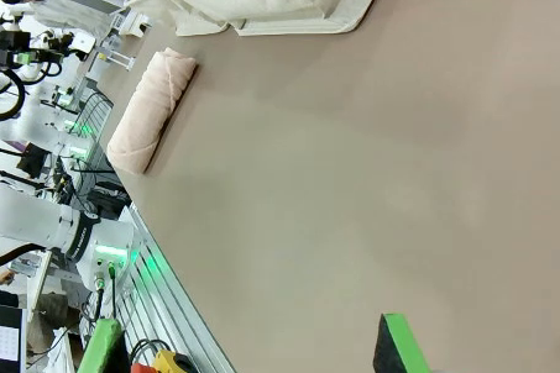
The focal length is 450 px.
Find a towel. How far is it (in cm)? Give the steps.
Pixel: (132, 145)
Endpoints: (130, 101), (167, 119)
Span in the image = √((167 - 130)² + (119 - 101)²) = 41 px
True span ≈ 6.9 cm
Distance from the camera = focal length · true span / span in the image = 450 · 6.9 / 41 = 75.7 cm
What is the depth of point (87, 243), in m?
1.030
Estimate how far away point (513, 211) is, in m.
0.226
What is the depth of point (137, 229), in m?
1.087
